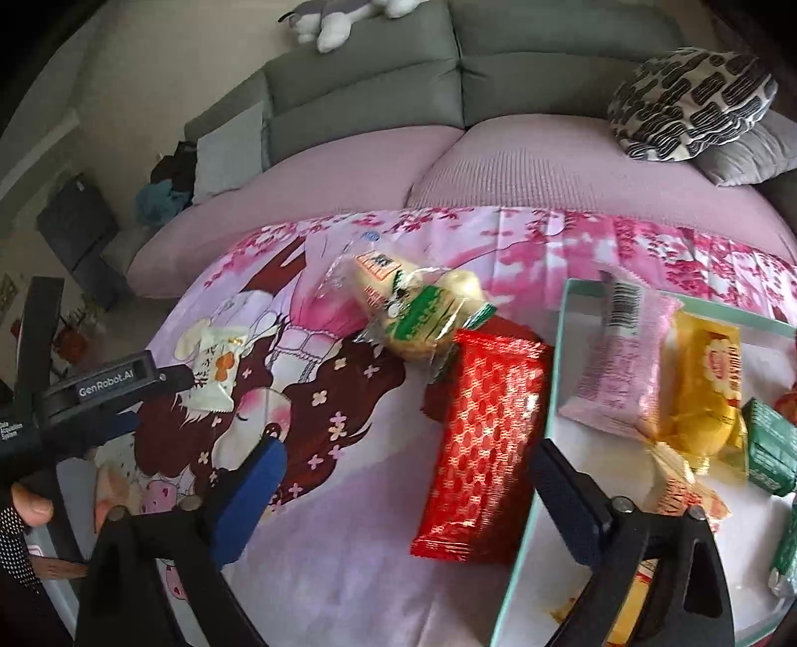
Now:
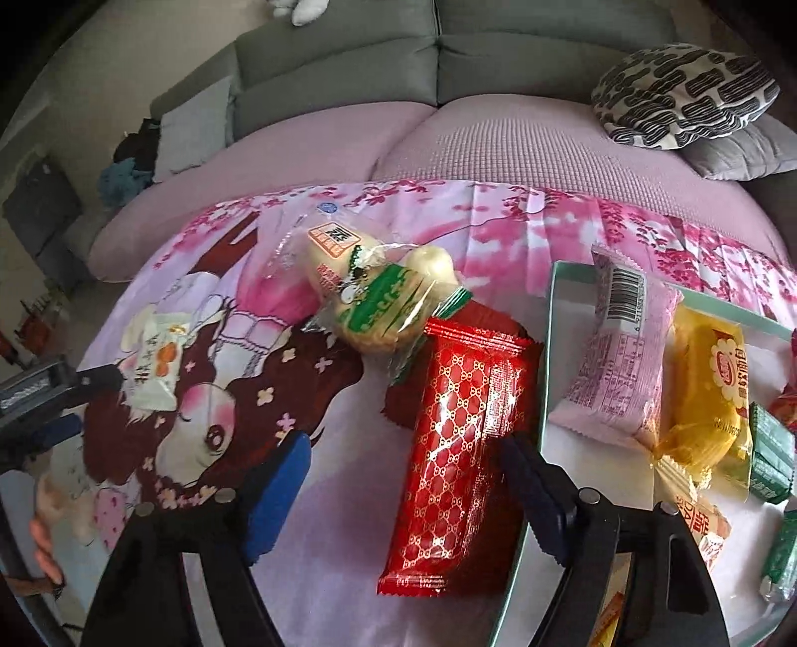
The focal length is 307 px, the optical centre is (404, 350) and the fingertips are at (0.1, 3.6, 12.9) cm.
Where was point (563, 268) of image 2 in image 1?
[575, 284]
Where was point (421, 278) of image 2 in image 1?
[454, 296]
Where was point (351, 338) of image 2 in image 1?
[397, 346]
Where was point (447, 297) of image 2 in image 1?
[475, 311]
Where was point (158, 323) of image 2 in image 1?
[215, 335]
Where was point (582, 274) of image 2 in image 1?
[593, 290]
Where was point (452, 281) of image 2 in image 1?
[480, 299]
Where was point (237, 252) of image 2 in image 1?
[287, 274]
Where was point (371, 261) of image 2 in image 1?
[411, 283]
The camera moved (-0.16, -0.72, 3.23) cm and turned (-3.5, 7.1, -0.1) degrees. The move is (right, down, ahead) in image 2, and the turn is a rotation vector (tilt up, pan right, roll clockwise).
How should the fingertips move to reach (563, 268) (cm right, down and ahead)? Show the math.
In image 1: (575, 284)
Lens distortion: too large to triangulate
Estimated depth: about 15.6 cm
Right of the camera: about 9.2 cm
Down from the camera: about -4.8 cm
Offset = (right, down, depth) - fingertips = (9.2, -4.8, 15.6) - (0.1, 3.6, 12.9) = (9.1, -8.4, 2.7) cm
Would closing now pinch that exact spot? no
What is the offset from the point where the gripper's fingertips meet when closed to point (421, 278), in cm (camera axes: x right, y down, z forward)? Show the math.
In image 1: (454, 296)
Lens distortion: small
With the camera's turn undone = (454, 296) rotated by (3.5, -7.1, 0.1) degrees = (416, 277)
Parallax in x = 416 - 421 = -5 px, too small to triangulate
Estimated depth: about 15.8 cm
Right of the camera = (x - centre x) * depth / focal length = (421 - 404) * 15.8 / 307 = 0.9 cm
Down from the camera = (y - centre y) * depth / focal length = (278 - 350) * 15.8 / 307 = -3.7 cm
Offset = (right, down, depth) - fingertips = (0.9, -3.7, 15.8) - (0.1, 3.6, 12.9) = (0.8, -7.3, 2.9) cm
Would closing now pinch that exact spot? no
